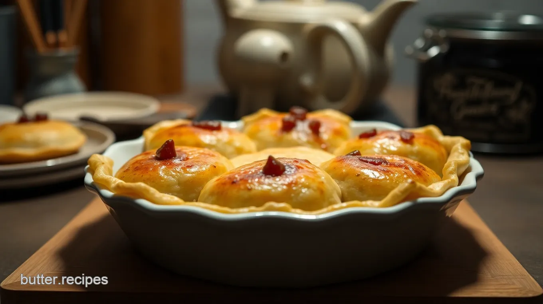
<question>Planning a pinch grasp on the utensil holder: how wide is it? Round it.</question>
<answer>7 cm.</answer>
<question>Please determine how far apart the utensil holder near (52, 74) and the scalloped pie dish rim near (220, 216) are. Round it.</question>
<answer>63 cm.</answer>
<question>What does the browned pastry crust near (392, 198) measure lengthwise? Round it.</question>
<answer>25 cm.</answer>
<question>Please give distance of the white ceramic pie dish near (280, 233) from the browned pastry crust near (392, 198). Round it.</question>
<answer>8 cm.</answer>
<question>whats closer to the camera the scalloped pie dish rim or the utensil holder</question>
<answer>The scalloped pie dish rim.</answer>
